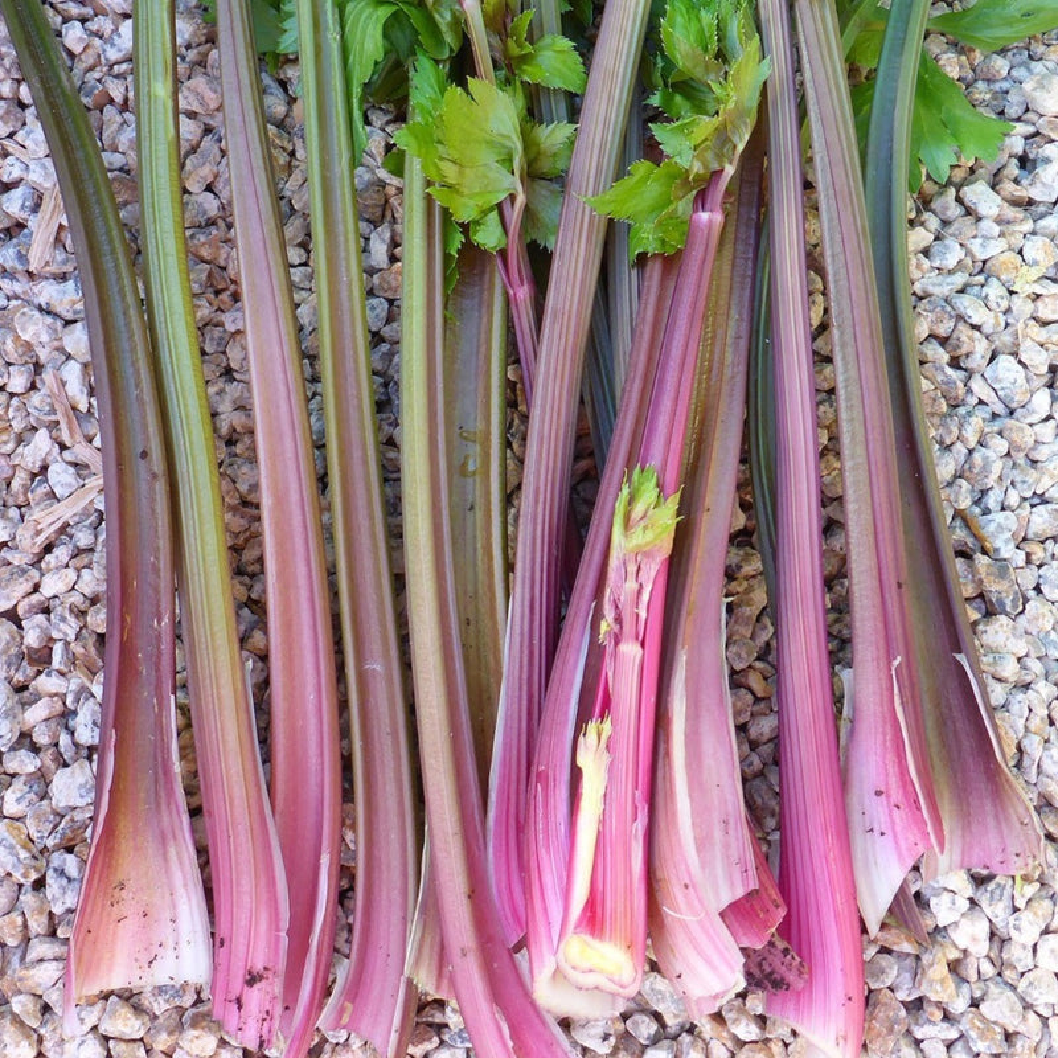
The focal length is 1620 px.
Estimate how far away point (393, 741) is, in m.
0.461
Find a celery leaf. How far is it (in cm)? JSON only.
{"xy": [486, 155], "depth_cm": 45.8}
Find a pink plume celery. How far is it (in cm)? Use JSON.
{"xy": [696, 672], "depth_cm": 44.9}
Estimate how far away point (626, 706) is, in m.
0.430
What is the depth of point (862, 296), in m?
0.472
